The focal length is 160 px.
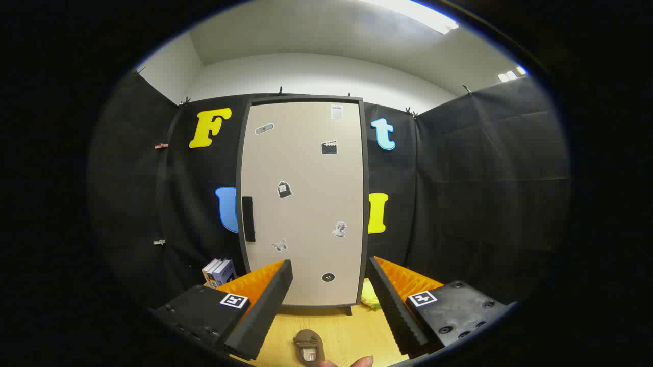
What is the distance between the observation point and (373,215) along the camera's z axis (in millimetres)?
972
